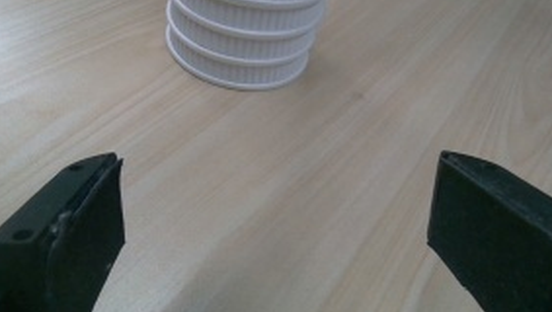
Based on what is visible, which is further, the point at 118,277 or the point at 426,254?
the point at 426,254

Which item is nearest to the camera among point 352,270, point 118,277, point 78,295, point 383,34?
point 78,295

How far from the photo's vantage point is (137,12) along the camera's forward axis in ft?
0.78

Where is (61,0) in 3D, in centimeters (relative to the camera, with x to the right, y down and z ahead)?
(-12.2, -8.8, 22.8)

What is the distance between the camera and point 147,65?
20.8cm

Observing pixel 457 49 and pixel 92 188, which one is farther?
pixel 457 49

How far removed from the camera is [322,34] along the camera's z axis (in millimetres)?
261

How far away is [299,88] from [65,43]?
122mm

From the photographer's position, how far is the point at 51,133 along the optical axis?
16.8cm

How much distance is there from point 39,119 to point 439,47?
23.7 centimetres

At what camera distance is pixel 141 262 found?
0.465 ft

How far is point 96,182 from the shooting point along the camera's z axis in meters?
0.08

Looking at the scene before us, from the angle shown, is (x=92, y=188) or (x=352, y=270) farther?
(x=352, y=270)

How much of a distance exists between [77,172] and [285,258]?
9.2 cm

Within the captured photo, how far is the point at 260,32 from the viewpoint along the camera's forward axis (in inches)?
7.34

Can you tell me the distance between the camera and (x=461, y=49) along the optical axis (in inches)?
11.14

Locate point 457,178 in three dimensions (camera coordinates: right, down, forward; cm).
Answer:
(3.6, 0.5, 8.9)

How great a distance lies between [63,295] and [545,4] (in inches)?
16.23

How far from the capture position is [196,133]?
0.609 feet

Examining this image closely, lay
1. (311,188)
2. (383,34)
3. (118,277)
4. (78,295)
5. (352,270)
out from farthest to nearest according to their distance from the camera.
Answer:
(383,34), (311,188), (352,270), (118,277), (78,295)

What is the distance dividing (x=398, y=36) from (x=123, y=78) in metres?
0.18

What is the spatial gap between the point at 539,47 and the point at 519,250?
0.28 m

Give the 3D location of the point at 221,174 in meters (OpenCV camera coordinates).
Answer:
(-0.023, 0.008, 0.174)
